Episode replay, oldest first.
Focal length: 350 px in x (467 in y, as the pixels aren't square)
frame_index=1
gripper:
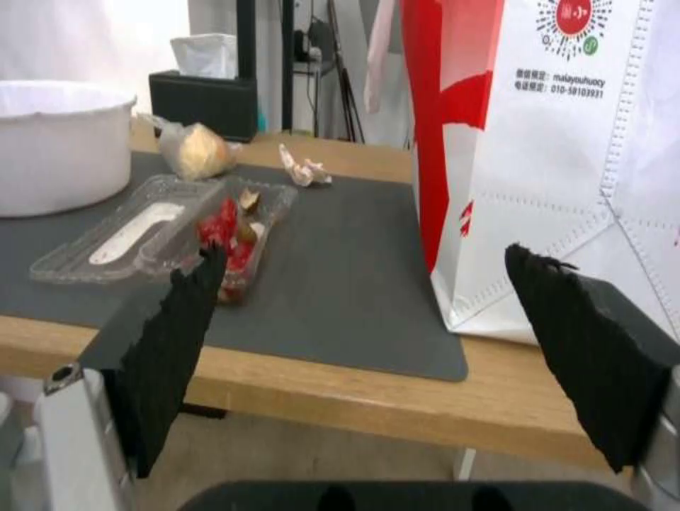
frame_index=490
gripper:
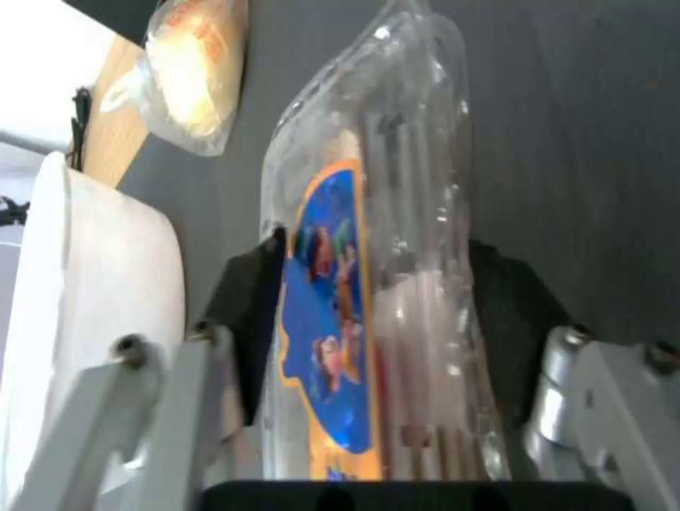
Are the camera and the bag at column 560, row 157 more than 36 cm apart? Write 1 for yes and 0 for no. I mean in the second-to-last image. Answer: 0
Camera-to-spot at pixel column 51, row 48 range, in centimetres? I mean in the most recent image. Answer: 59.8
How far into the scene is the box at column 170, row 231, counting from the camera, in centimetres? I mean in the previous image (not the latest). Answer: 35.6
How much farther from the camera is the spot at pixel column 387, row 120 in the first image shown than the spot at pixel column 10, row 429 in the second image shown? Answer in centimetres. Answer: 285.0
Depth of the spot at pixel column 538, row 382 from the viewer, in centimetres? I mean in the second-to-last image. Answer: 27.8
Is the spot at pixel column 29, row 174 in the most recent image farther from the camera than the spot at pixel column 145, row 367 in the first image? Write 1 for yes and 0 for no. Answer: 1
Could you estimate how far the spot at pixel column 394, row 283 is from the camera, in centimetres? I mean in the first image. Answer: 37.8
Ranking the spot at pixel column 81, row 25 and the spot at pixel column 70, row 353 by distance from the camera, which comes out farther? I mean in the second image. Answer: spot at pixel column 81, row 25
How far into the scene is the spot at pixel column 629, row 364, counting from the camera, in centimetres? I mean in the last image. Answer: 6.9
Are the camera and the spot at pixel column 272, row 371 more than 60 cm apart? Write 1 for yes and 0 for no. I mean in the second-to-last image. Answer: 0
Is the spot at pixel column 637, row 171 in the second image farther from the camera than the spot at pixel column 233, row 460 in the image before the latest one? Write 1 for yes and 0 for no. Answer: 0
